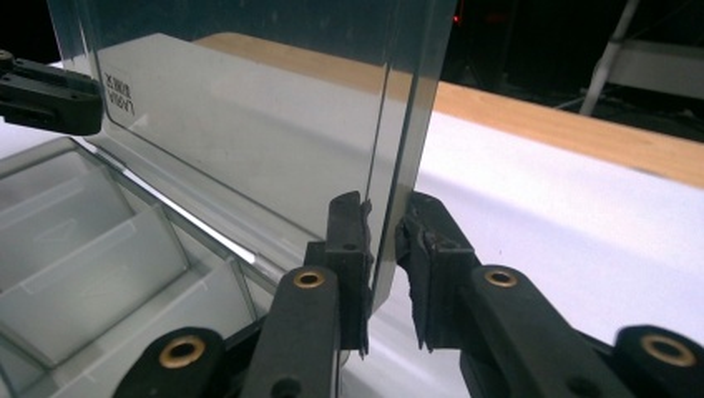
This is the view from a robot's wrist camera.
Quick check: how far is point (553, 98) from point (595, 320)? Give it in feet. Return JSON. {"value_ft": 5.9}
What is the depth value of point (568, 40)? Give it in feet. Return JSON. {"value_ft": 4.9}
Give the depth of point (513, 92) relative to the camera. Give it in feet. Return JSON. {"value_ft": 5.5}
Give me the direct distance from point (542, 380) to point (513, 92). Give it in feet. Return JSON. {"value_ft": 6.2}
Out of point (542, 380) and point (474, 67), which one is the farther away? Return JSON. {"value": "point (474, 67)"}
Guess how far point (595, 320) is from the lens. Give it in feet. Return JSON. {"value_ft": 0.5}
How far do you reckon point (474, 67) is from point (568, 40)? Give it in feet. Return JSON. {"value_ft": 1.4}
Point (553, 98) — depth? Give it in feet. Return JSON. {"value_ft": 5.4}
